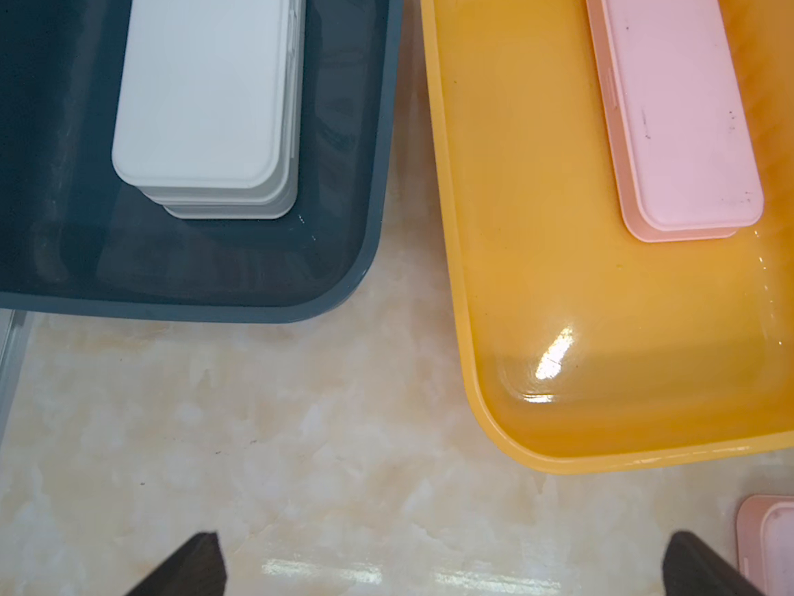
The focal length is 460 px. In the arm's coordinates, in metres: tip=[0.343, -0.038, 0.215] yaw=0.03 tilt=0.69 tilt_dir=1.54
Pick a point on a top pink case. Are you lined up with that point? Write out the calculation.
Top pink case: pixel (677, 129)
Spot straight below the gripper: (429, 460)
Gap right in the picture ≈ 0.163 m
Gap up in the picture ≈ 0.200 m
Picture right, in the arm's axes = (cos(yaw), sin(yaw)) = (cos(0.03), sin(0.03)) = (1.000, 0.030)
Picture up, in the arm's axes = (-sin(yaw), cos(yaw)) = (-0.030, 1.000)
Move = gap right × picture right + gap up × picture up = 0.163 × (1.000, 0.030) + 0.200 × (-0.030, 1.000) = (0.157, 0.205) m
Target = tip + move = (0.343, -0.038) + (0.157, 0.205) = (0.500, 0.167) m
Length of the move = √(0.157² + 0.205²) = 0.258 m
Lined up (within 0.02 m)? 0.258 ≥ 0.02, so no
